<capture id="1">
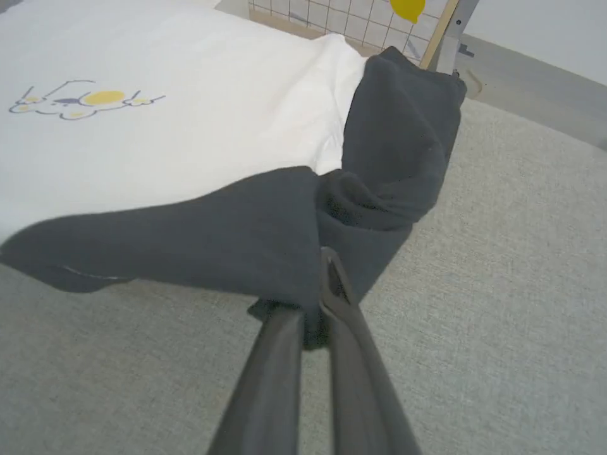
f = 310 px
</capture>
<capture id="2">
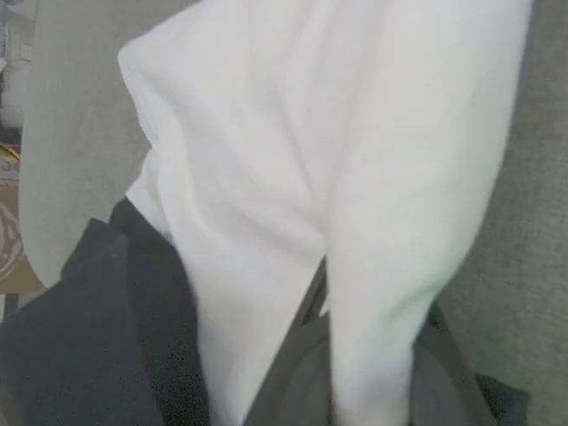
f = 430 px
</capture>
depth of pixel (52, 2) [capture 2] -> Approximately 47.1 cm
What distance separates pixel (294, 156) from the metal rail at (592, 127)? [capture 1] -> Approximately 101.7 cm
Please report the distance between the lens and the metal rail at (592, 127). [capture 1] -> Approximately 81.3 cm
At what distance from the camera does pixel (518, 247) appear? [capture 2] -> Approximately 9.8 cm
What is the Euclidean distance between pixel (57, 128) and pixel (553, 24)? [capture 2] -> Approximately 41.5 cm
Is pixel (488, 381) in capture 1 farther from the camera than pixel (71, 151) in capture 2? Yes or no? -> No
